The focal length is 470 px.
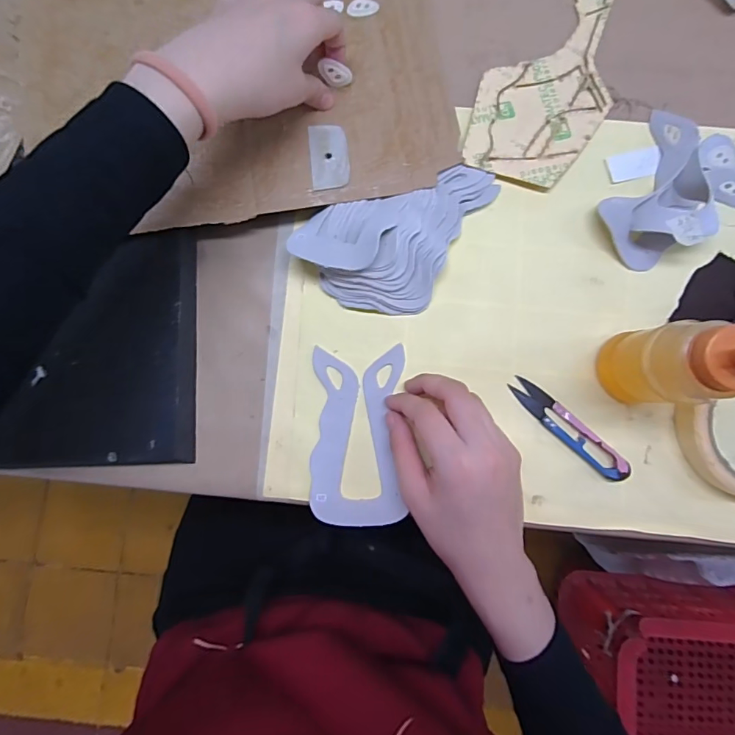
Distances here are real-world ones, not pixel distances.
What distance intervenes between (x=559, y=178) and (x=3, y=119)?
0.428m

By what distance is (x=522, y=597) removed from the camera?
1.026 ft

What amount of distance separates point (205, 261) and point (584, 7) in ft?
1.222

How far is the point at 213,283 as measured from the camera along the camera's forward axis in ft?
1.185

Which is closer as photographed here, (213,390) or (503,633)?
(503,633)

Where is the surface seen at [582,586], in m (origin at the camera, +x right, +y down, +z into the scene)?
(0.299, 0.299, 0.672)

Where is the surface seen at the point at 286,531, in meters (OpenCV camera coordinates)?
(-0.091, 0.181, 0.546)

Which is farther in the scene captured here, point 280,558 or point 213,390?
point 280,558

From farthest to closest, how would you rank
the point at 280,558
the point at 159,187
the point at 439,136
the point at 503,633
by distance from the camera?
the point at 280,558, the point at 439,136, the point at 503,633, the point at 159,187

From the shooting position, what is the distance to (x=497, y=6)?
0.356 m

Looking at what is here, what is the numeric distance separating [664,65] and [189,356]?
0.445 metres

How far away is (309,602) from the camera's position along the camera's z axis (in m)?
0.437

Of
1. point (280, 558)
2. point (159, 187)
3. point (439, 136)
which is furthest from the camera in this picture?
point (280, 558)

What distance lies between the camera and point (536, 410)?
34.8cm

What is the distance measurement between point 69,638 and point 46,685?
0.288ft

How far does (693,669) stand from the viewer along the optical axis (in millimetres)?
704

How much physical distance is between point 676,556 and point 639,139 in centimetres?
47.7

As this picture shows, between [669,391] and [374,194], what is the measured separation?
0.235 meters

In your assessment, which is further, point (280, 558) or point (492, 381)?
point (280, 558)

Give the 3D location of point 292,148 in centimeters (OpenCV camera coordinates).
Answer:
(-5.7, -16.8, 34.2)

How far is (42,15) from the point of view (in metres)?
0.345

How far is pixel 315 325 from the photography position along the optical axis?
0.358m

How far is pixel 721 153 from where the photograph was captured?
0.340 m
